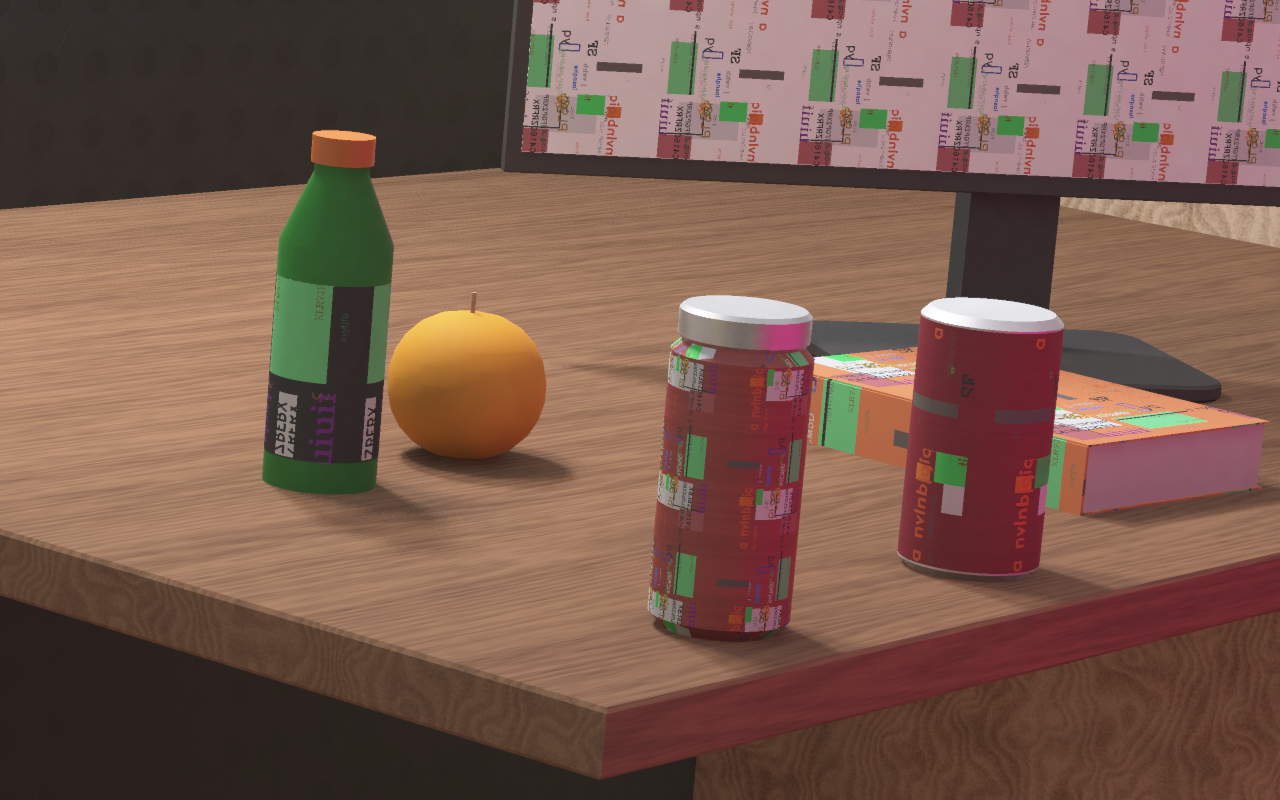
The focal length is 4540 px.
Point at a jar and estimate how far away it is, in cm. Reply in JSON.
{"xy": [731, 468], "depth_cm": 190.7}
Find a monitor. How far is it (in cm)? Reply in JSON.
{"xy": [920, 121], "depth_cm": 257.8}
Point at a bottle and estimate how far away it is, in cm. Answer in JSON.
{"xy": [330, 327], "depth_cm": 212.9}
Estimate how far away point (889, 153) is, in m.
2.577
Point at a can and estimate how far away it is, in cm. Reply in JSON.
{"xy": [980, 439], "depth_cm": 206.3}
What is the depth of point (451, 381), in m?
2.211
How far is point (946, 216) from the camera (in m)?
3.210
